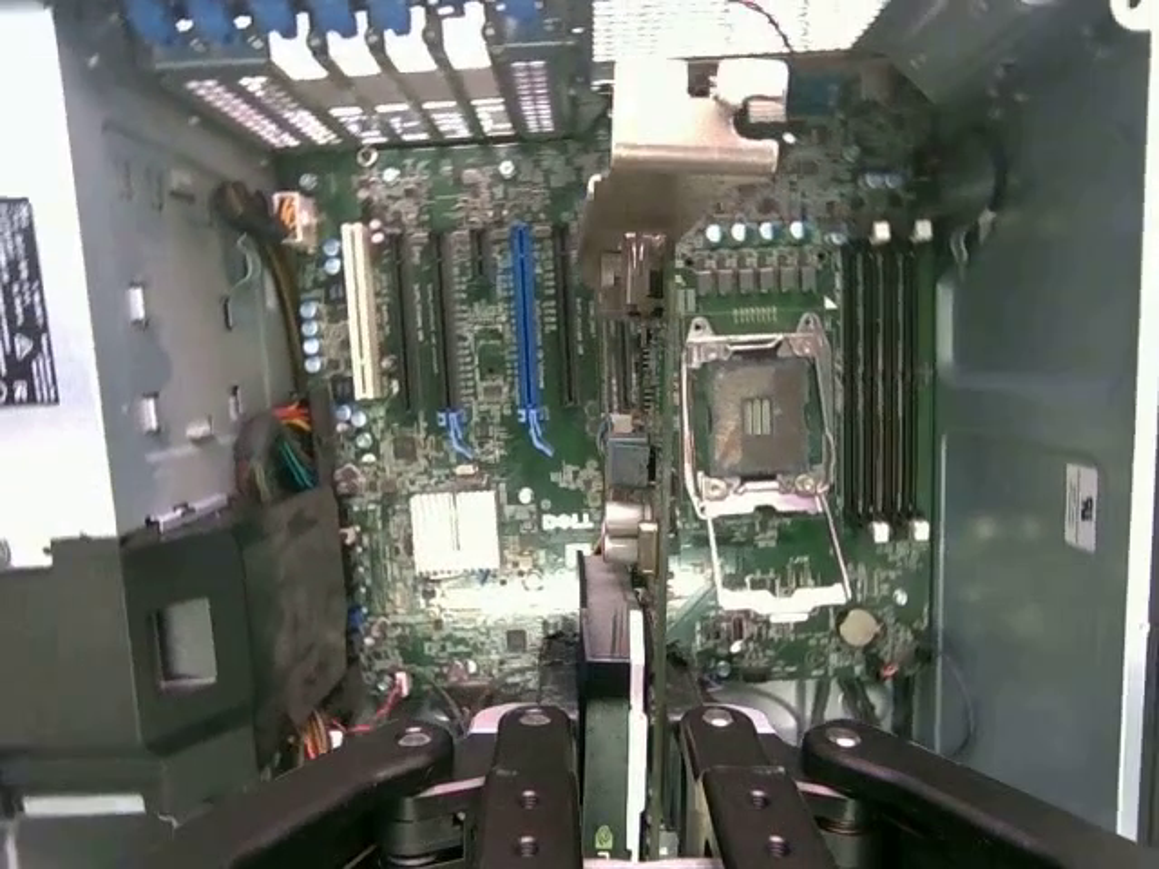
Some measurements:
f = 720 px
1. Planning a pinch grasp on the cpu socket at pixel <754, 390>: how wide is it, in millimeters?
About 76 mm across.
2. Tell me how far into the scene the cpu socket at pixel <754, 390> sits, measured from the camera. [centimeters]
Depth: 36.1 cm.
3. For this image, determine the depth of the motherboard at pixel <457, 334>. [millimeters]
I'd estimate 362 mm.
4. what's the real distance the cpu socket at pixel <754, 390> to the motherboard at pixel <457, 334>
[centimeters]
Best guess: 15.3 cm.
